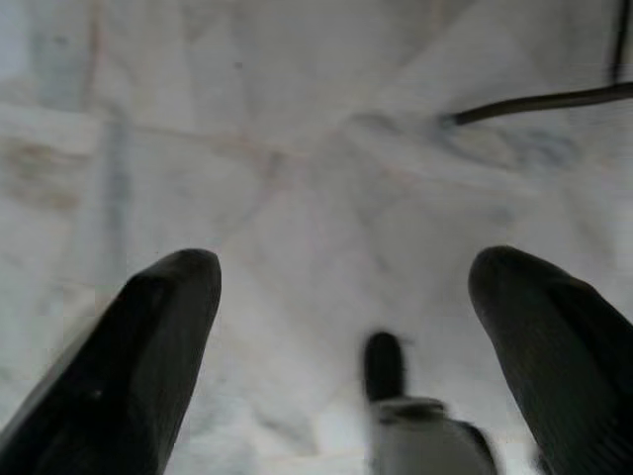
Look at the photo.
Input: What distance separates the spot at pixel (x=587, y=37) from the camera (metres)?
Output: Roughly 0.826 metres
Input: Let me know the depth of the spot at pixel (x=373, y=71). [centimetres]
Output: Roughly 82.8 centimetres
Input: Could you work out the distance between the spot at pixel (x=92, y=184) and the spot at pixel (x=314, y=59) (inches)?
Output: Roughly 20.8 inches
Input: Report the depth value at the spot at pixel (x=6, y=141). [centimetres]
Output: Roughly 85.9 centimetres
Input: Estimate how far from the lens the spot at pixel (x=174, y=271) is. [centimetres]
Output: Roughly 7.8 centimetres
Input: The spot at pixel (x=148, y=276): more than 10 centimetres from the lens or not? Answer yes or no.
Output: No
